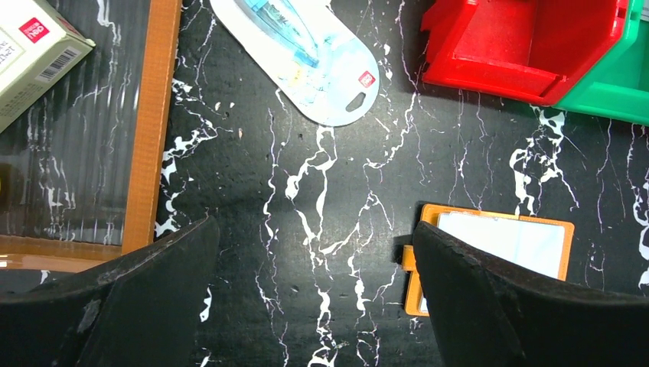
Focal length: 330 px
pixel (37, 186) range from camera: 25.9 centimeters
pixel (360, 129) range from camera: 29.2 centimeters
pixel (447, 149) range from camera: 30.4 centimeters
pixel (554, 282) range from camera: 8.1 centimeters
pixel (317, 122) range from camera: 28.6 centimeters
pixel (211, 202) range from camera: 28.0 centimeters
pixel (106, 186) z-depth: 26.6 centimeters
